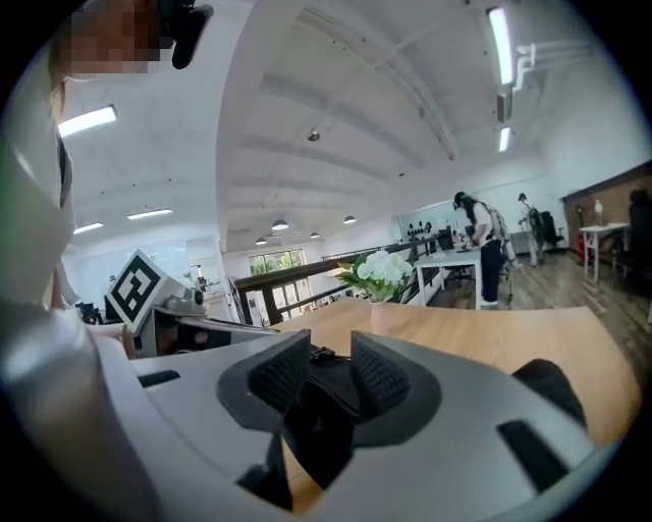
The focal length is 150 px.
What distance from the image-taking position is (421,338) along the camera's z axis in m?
0.394

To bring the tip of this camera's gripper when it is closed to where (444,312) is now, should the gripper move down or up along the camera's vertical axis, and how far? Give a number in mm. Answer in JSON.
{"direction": "down", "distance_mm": 168}

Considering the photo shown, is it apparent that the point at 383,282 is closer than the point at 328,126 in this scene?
Yes

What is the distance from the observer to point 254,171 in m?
3.529

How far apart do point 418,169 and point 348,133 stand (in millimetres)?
3231

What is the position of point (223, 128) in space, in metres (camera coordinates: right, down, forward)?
(-0.781, -0.955, 0.818)

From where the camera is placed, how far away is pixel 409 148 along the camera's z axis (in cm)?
343.6

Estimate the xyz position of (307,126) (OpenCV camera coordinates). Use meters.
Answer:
(-0.411, -2.592, 2.531)

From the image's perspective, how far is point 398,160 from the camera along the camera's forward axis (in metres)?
4.042

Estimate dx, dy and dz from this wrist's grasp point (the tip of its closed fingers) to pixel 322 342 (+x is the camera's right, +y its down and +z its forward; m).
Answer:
(-0.012, 0.258, 0.406)

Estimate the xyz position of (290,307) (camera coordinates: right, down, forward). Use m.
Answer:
(-0.237, 0.331, 0.946)

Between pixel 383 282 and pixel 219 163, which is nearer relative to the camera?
pixel 383 282

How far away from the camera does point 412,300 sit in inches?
84.37

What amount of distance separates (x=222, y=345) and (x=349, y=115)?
3.619 m

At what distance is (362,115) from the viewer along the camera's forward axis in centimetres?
234.9

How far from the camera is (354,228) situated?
584.2 cm

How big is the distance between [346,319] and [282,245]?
5.420 metres

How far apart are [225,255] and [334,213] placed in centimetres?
447.0

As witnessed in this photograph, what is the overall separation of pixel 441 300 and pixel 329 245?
4.407 m

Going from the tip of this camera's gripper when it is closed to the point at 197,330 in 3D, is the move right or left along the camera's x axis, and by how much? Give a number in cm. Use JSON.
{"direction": "left", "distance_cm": 11.0}

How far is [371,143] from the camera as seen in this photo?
324.2 centimetres

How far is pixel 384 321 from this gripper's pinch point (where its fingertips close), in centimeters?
42.9

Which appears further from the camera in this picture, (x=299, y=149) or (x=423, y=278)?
(x=299, y=149)

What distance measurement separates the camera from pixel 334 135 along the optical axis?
2876 millimetres

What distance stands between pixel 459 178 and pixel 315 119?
15.136 ft

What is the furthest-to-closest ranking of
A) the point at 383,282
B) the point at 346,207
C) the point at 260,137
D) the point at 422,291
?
the point at 346,207, the point at 260,137, the point at 422,291, the point at 383,282

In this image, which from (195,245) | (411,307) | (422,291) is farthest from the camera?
(195,245)
